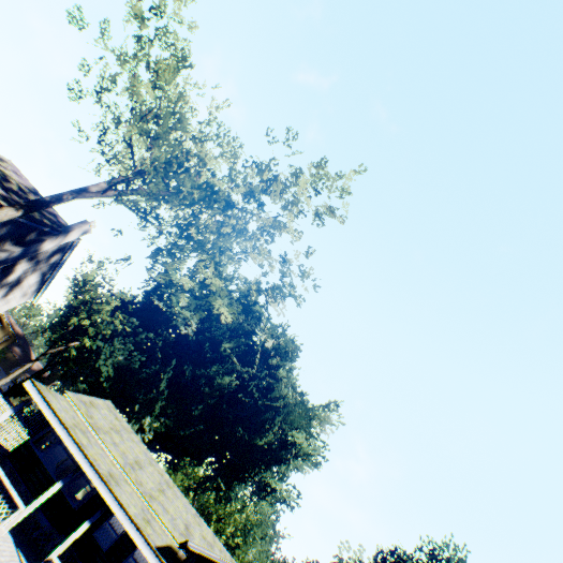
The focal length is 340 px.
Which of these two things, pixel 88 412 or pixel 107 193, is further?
pixel 88 412

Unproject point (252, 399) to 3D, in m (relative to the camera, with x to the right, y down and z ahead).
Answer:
(-4.13, 16.29, 48.28)

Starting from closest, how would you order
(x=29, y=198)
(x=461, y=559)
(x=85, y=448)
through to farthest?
(x=85, y=448)
(x=29, y=198)
(x=461, y=559)

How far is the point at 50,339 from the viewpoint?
75315 mm

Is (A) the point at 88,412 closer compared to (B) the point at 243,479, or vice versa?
(A) the point at 88,412

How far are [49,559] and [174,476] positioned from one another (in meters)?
64.0

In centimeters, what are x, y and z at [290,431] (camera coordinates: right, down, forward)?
(107, 2050, 4791)

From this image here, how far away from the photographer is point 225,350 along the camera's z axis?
48536 millimetres

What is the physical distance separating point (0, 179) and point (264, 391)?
38.4 m

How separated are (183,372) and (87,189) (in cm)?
3826

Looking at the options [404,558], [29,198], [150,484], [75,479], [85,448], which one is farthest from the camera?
[404,558]

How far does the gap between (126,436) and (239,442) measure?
30947 millimetres

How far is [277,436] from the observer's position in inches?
1887

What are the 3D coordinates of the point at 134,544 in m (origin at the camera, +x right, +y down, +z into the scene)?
(-7.44, 13.20, 17.75)

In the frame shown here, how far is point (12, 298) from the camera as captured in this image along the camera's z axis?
2680cm

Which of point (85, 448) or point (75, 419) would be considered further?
point (75, 419)

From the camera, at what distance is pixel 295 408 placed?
48550mm

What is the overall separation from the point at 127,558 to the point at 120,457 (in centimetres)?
450

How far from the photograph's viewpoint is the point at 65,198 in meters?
15.6

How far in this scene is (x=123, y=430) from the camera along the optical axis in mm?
23220

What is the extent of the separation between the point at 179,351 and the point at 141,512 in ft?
119

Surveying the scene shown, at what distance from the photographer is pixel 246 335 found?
4936 centimetres

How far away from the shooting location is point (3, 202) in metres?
21.7
